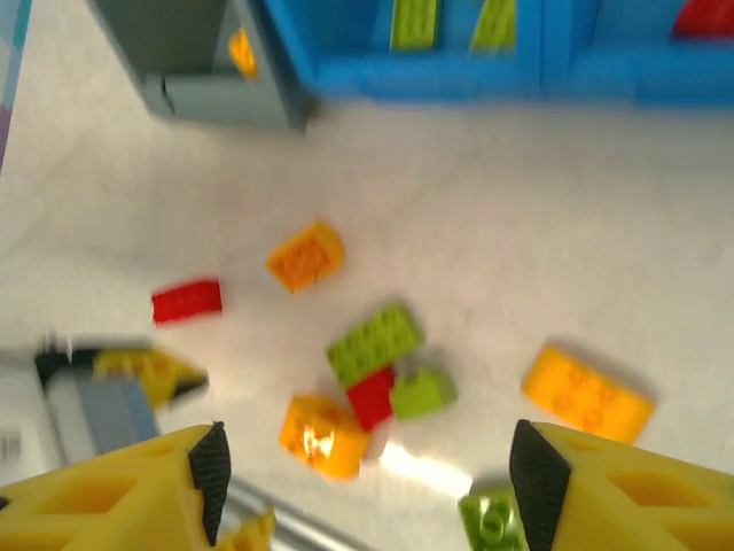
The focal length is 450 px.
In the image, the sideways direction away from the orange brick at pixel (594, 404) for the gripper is left.
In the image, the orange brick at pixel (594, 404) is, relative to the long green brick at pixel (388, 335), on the right.
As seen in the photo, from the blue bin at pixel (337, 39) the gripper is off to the right.
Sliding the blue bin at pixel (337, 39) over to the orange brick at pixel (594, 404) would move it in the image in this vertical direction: down.
